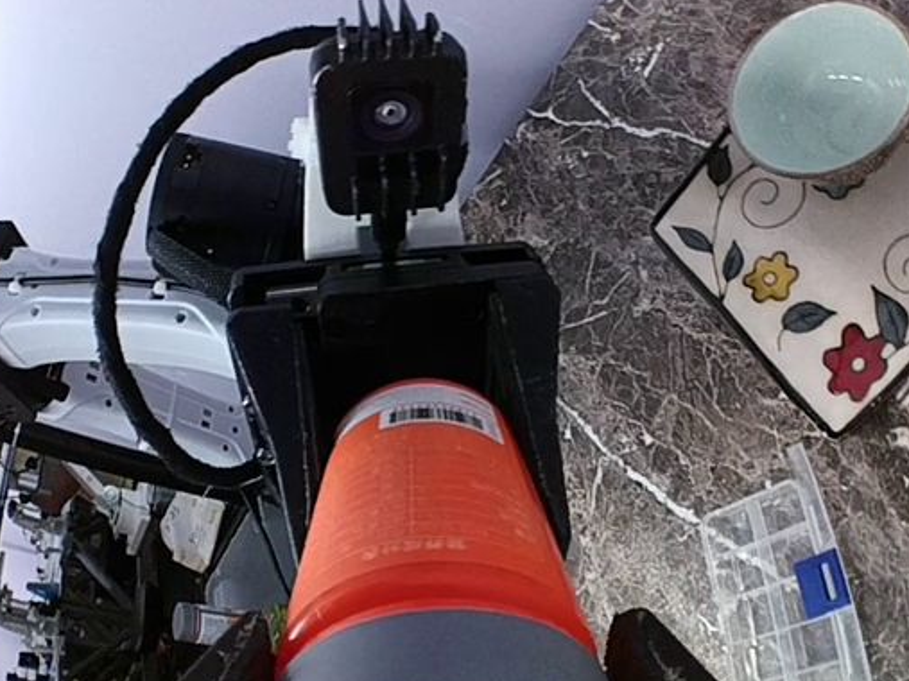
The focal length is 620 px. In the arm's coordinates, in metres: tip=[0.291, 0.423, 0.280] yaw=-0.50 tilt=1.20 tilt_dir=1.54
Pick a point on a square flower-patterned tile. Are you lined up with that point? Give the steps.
Square flower-patterned tile: pixel (816, 267)
Where the gripper would land if lowered straight down: (446, 642)
Gap right in the image: about 0.032 m
Gap up in the image: about 0.188 m
Image right, in the arm's axes = (cos(yaw), sin(yaw)) = (cos(-0.50), sin(-0.50)) = (0.878, -0.479)
Image up, in the arm's axes = (-sin(yaw), cos(yaw)) = (0.479, 0.878)
Move = gap right * image right + gap up * image up = 0.032 * (0.878, -0.479) + 0.188 * (0.479, 0.878) = (0.118, 0.150) m
Target = tip + move = (0.291, 0.423) + (0.118, 0.150) = (0.409, 0.573) m
Distance to move = sqrt(0.118^2 + 0.150^2) = 0.191 m
Lined up (within 0.02 m)? 0.191 >= 0.02, so no
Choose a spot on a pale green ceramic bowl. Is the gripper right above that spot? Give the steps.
Pale green ceramic bowl: pixel (825, 86)
Where the gripper would land if lowered straight down: (446, 642)
Gap right in the image: about 0.090 m
Gap up in the image: about 0.273 m
Image right, in the arm's axes = (cos(yaw), sin(yaw)) = (cos(-0.50), sin(-0.50)) = (0.878, -0.479)
Image up, in the arm's axes = (-sin(yaw), cos(yaw)) = (0.479, 0.878)
Move = gap right * image right + gap up * image up = 0.090 * (0.878, -0.479) + 0.273 * (0.479, 0.878) = (0.210, 0.197) m
Target = tip + move = (0.291, 0.423) + (0.210, 0.197) = (0.501, 0.620) m
Distance to move = sqrt(0.210^2 + 0.197^2) = 0.288 m
Lined up (within 0.02 m)? 0.288 >= 0.02, so no
